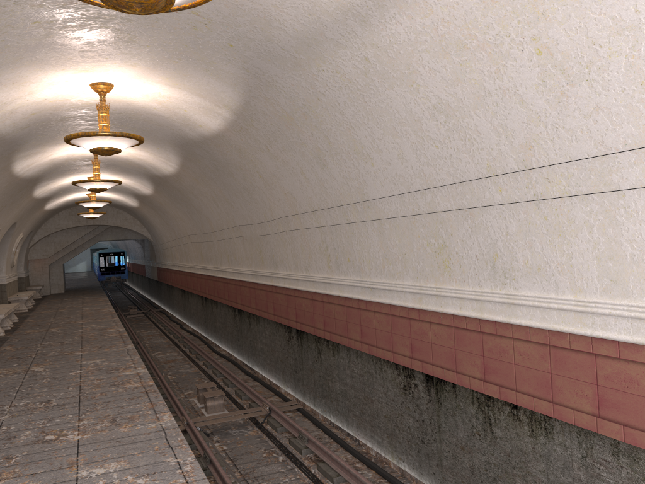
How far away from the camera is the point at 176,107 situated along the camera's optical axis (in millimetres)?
8273

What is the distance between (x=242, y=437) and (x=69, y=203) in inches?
696

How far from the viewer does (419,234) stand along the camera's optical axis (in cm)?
569

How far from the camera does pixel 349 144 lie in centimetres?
610

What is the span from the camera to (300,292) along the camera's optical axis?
9.14m

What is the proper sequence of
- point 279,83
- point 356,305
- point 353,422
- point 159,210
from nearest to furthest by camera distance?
point 279,83 < point 356,305 < point 353,422 < point 159,210

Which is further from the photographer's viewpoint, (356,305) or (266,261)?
(266,261)

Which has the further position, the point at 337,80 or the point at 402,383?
the point at 402,383

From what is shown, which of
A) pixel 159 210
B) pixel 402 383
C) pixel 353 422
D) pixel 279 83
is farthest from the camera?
pixel 159 210

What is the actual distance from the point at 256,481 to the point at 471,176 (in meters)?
4.57

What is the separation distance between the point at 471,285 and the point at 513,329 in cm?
60

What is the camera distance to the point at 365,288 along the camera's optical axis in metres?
6.97

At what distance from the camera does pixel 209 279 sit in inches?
622

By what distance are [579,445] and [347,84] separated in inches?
143

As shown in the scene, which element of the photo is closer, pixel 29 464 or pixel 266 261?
pixel 29 464

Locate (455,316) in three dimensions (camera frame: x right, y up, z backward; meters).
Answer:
(1.27, -0.71, -5.32)

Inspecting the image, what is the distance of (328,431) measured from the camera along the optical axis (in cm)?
792

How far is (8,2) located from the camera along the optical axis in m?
4.64

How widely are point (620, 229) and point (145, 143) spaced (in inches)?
372

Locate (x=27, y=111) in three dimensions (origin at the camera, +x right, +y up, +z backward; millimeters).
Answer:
(-4149, 1838, -7853)

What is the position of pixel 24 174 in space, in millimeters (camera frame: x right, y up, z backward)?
(-6499, 1465, -12197)

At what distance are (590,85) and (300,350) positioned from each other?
7096 mm

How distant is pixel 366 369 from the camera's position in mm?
7328
